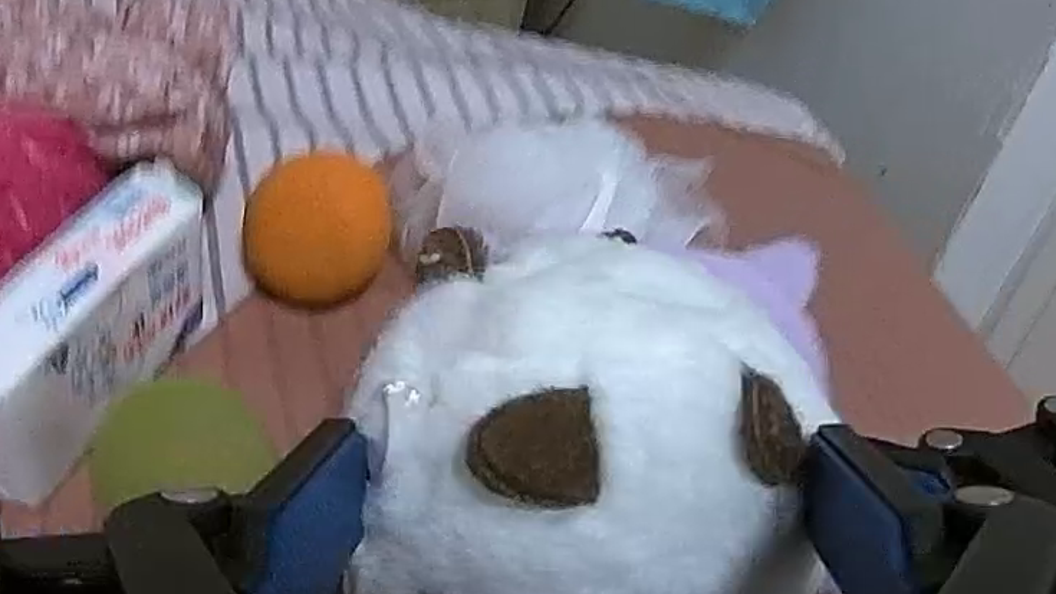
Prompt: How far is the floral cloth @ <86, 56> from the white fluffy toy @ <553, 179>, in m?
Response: 0.127 meters

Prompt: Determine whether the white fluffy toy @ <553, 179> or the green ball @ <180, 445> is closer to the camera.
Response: the green ball

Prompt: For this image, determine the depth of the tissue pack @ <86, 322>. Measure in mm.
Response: 213 millimeters

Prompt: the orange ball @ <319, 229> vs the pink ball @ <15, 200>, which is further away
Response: the orange ball

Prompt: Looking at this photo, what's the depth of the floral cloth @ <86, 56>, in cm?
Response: 25.3 centimeters

